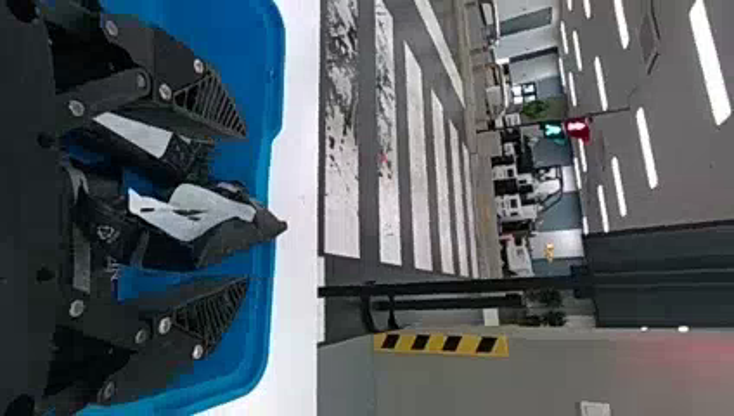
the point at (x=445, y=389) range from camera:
210.4 cm
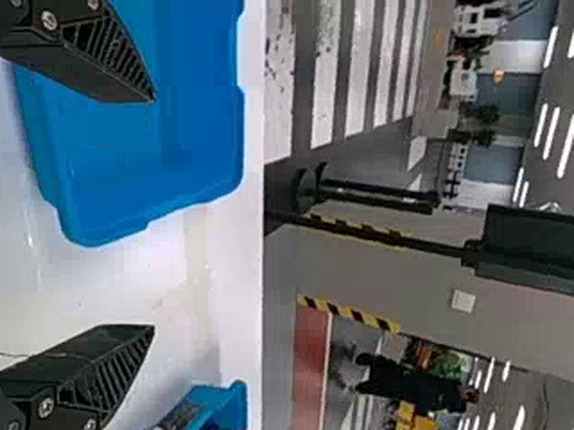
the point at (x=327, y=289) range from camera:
286.3 cm
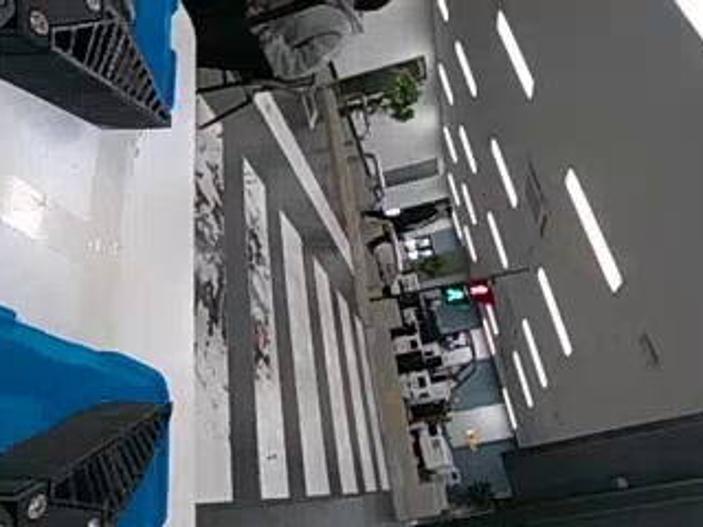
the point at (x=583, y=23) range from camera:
372.7 cm
